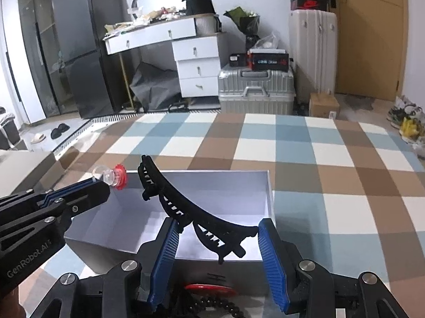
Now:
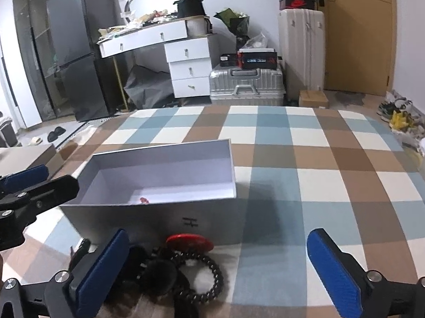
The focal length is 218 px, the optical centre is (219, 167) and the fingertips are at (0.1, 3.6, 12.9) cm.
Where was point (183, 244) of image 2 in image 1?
[205, 291]
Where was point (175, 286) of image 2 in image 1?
out of view
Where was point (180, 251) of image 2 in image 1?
[201, 296]
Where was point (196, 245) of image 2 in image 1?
[219, 293]
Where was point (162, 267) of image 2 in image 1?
out of view
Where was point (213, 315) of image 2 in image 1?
out of view
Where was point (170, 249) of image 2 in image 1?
[189, 293]
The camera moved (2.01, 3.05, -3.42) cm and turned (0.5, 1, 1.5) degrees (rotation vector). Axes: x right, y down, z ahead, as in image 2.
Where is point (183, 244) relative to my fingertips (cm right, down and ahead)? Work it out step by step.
Same point in image 1: (205, 291)
Lens distortion: too large to triangulate
Estimated depth ≈ 18.2 cm
Right of the camera ≈ -3.2 cm
Down from the camera ≈ 6.8 cm
From the fingertips = (right, down, depth) - fingertips = (-3.2, 6.8, 18.2) - (0.1, 3.6, 12.9) = (-3.3, 3.2, 5.3) cm
Would closing now pinch that exact spot? no
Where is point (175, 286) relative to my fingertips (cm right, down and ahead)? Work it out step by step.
Same point in image 1: out of view, so can't triangulate
Estimated depth ≈ 15.4 cm
Right of the camera ≈ -3.5 cm
Down from the camera ≈ 9.5 cm
From the fingertips = (right, down, depth) - fingertips = (-3.5, 9.5, 15.4) - (0.1, 3.6, 12.9) = (-3.6, 5.9, 2.5) cm
Would closing now pinch that exact spot? no
